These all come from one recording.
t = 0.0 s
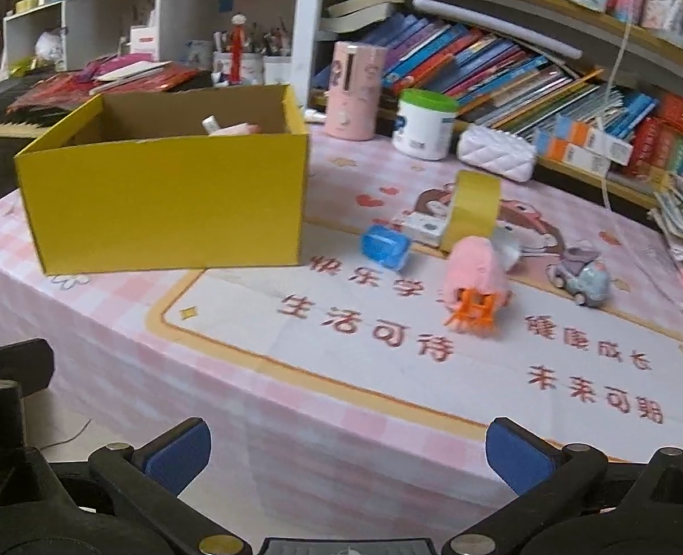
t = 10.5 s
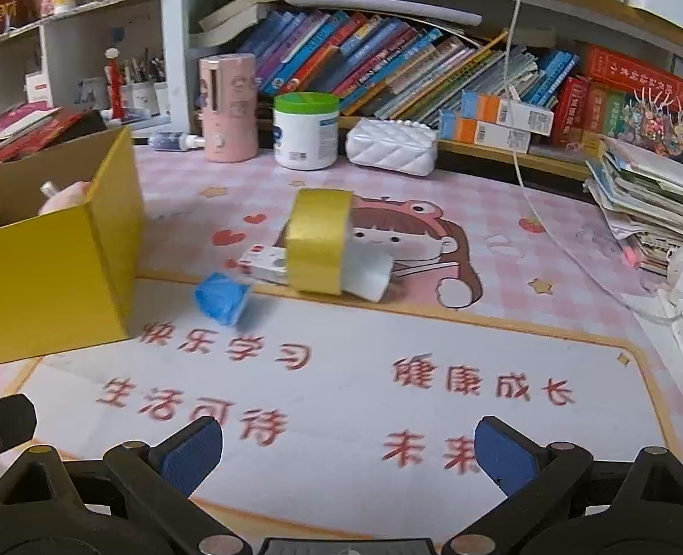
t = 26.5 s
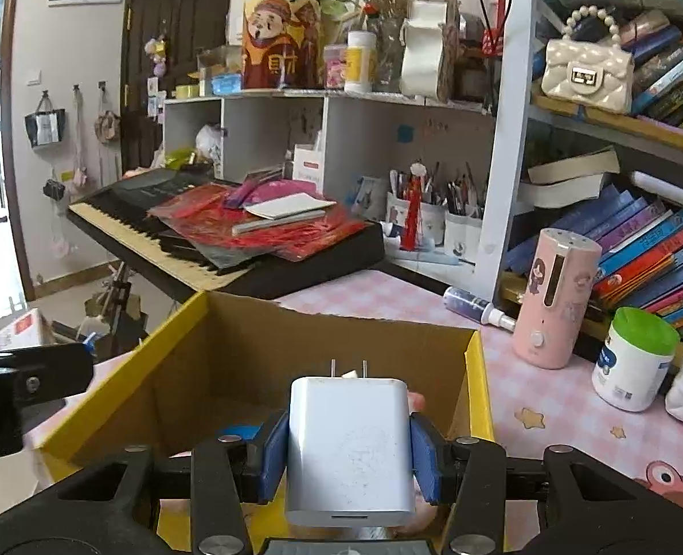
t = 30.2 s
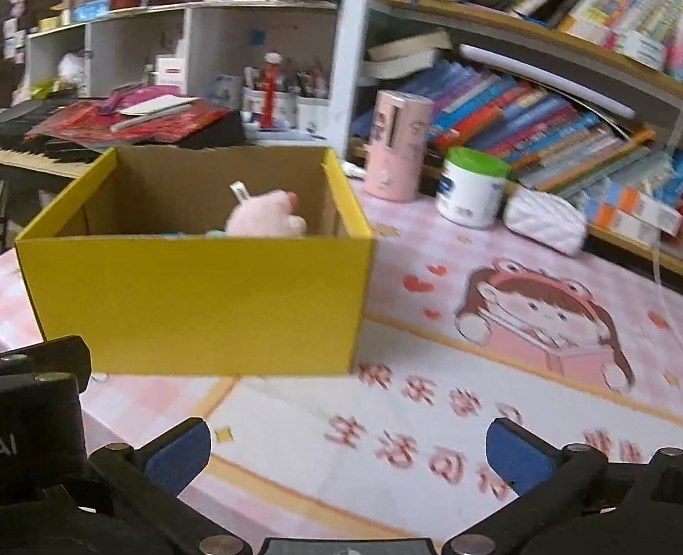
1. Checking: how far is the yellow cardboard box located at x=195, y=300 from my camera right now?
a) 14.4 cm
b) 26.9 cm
b
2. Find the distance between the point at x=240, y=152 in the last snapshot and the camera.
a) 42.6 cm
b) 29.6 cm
a
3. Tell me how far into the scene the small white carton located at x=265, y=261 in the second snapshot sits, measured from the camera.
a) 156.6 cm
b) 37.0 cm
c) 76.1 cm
b
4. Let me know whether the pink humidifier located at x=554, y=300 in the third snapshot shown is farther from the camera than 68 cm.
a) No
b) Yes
a
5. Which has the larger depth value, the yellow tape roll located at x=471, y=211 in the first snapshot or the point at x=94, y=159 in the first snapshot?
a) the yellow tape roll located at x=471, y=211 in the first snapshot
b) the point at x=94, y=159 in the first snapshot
a
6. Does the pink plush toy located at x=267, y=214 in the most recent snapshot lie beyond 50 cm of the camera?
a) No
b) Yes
a
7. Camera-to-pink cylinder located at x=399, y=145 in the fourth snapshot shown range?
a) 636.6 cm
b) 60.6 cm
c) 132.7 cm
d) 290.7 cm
b
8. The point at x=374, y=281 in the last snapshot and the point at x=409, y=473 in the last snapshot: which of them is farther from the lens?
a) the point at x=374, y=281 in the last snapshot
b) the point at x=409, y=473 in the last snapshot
a
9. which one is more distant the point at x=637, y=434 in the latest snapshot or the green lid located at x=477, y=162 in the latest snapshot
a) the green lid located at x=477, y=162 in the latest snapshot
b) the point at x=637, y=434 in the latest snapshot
a
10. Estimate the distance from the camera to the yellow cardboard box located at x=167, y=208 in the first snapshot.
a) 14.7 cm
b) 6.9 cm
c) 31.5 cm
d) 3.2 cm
c
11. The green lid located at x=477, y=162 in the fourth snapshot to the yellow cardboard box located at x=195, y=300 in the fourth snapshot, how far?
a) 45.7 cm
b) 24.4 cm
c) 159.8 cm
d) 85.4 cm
a
